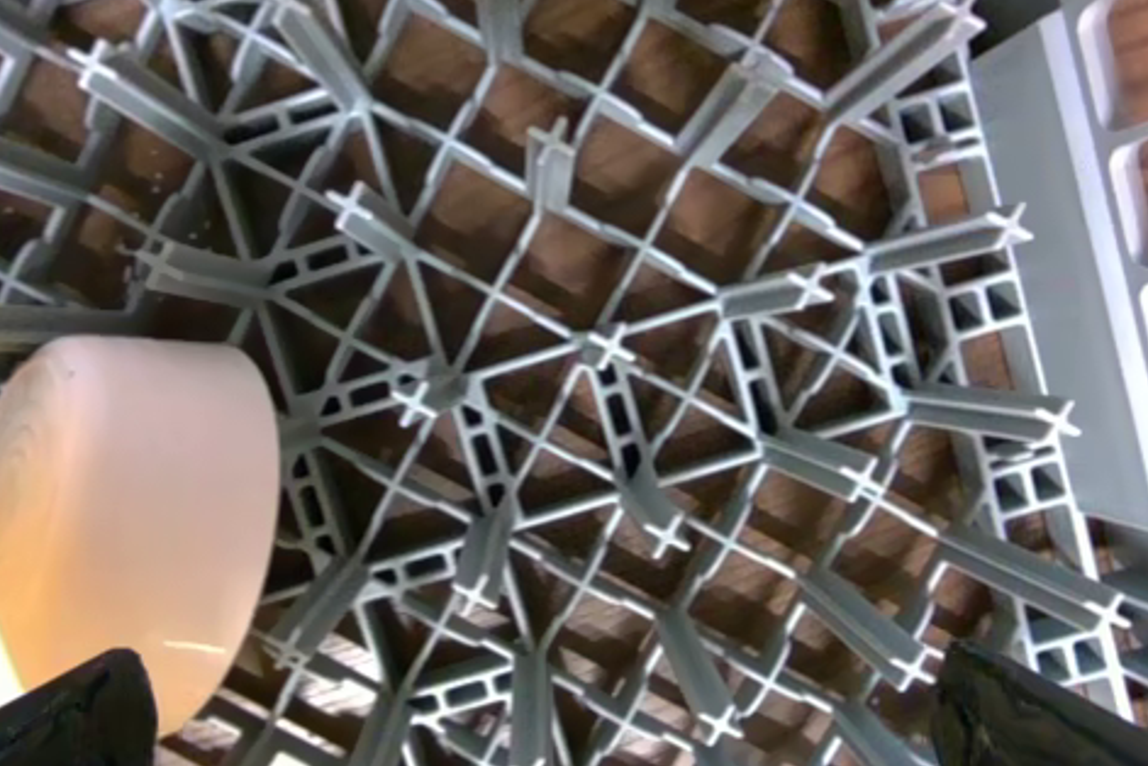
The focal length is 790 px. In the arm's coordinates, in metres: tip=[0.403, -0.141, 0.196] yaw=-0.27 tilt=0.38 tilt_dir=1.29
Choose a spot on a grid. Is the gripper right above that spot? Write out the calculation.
Grid: pixel (608, 357)
Spot straight below the gripper: (528, 495)
Offset right in the image ≈ 0.028 m
Offset up in the image ≈ 0.050 m
Image right, in the arm's axes = (cos(yaw), sin(yaw)) = (cos(-0.27), sin(-0.27)) = (0.964, -0.267)
Image up, in the arm's axes = (-sin(yaw), cos(yaw)) = (0.267, 0.964)
Move = offset right · image right + offset up · image up = 0.028 · (0.964, -0.267) + 0.050 · (0.267, 0.964) = (0.040, 0.041) m
New position = tip + move = (0.403, -0.141) + (0.040, 0.041) = (0.443, -0.100) m
Distance to move = √(0.040² + 0.041²) = 0.057 m
Lined up (within 0.02 m)? 0.057 ≥ 0.02, so no
